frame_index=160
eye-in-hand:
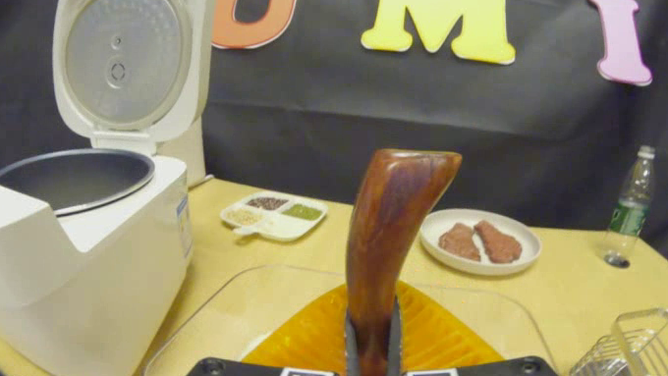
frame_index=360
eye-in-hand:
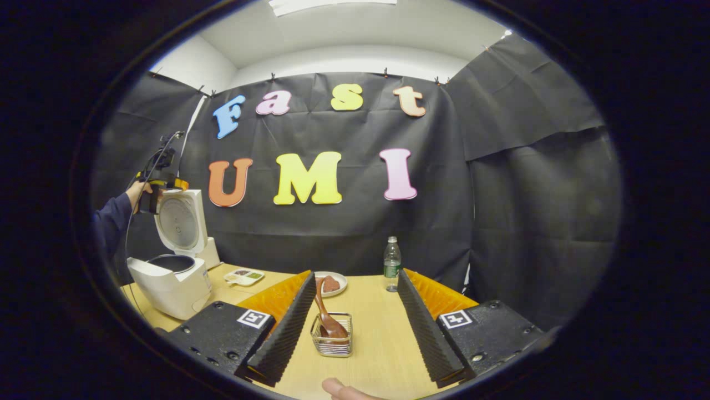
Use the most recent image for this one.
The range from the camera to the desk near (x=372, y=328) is 33.6 cm.
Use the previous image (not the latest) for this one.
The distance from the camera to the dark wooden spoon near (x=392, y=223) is 8.8 cm.
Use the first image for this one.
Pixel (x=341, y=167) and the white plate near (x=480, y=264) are 40.2 cm apart.
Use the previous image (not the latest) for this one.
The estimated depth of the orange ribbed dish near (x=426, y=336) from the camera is 9.3 cm.
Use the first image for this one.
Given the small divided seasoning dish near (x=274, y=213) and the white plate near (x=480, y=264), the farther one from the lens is the small divided seasoning dish.
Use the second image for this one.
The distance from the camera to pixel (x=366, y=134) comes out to 86.1 cm.
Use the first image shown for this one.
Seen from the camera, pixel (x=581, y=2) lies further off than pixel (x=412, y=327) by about 33.7 cm.
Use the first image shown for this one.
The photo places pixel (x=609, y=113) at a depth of 49.6 cm.
